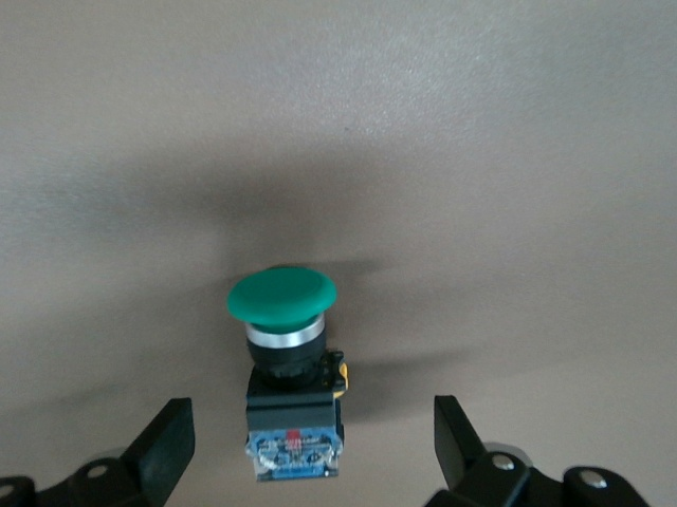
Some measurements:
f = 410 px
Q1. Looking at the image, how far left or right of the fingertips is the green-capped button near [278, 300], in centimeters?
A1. 1.1 centimeters left

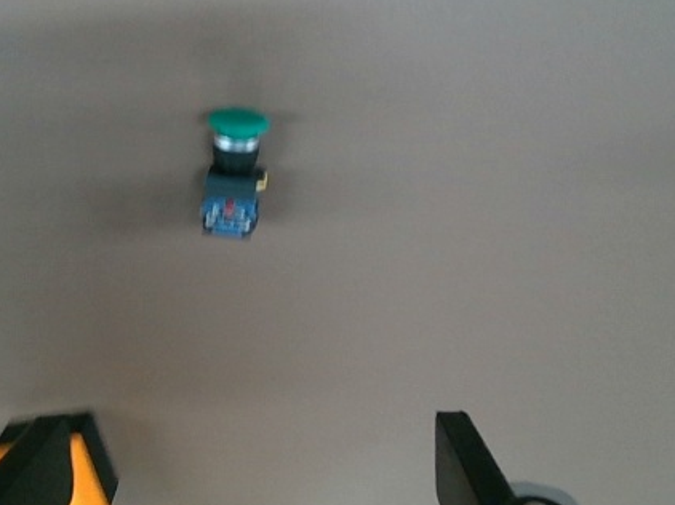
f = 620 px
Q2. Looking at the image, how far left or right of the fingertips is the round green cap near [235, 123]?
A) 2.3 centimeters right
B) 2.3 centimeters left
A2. B)

